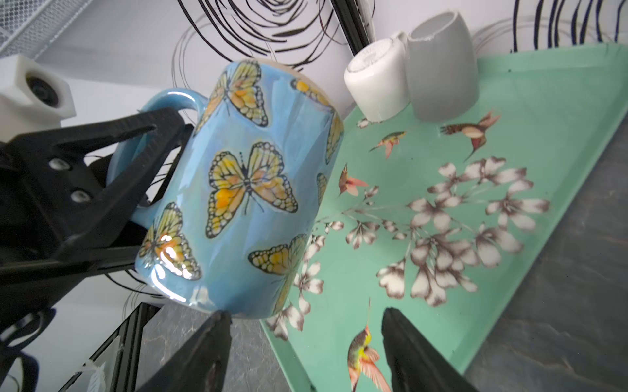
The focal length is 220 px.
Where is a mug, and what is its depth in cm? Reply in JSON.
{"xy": [230, 222], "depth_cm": 9.4}
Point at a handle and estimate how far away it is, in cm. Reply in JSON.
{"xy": [177, 98], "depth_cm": 13.2}
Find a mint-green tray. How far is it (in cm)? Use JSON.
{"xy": [557, 93], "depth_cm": 23.9}
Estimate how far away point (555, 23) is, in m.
0.27
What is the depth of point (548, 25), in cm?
27.2
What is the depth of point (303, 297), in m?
0.27
